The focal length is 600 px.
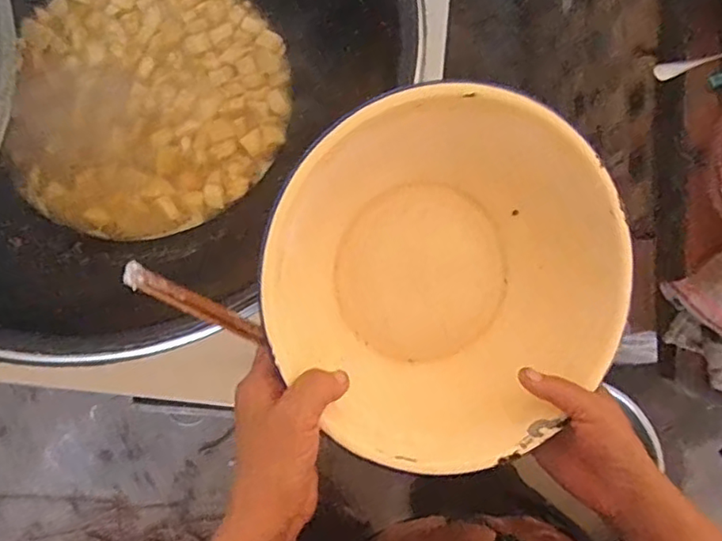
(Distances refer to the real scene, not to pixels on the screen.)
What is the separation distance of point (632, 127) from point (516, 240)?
40.8 cm

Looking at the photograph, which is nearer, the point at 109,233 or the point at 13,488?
the point at 109,233

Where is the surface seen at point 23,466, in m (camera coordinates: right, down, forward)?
(-0.648, 0.377, 1.158)

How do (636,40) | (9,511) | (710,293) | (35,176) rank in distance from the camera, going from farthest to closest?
(9,511), (636,40), (35,176), (710,293)

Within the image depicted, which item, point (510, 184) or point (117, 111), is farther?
point (117, 111)

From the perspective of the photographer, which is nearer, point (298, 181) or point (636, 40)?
point (298, 181)

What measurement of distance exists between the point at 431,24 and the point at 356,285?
0.305 metres

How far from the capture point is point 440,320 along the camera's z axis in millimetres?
464

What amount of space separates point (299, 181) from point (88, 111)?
465mm

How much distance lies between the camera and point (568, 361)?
43.9 centimetres

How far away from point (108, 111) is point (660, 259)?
672mm

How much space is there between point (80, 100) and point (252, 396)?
1.680 ft

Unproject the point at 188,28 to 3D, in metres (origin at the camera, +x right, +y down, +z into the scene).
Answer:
(-0.211, -0.296, 0.727)

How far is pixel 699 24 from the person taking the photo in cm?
72.3

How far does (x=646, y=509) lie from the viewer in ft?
1.260

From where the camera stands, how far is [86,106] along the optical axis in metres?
0.702

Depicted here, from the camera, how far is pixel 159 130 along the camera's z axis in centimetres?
70.7

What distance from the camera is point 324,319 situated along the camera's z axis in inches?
16.77

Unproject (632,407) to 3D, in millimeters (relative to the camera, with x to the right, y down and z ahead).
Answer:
(511, 259, 1115)

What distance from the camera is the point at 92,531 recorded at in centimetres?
113.2

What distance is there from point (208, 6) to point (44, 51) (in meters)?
0.200

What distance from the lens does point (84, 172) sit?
2.264 ft

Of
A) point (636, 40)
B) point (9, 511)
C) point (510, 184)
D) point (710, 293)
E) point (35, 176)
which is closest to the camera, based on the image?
point (510, 184)
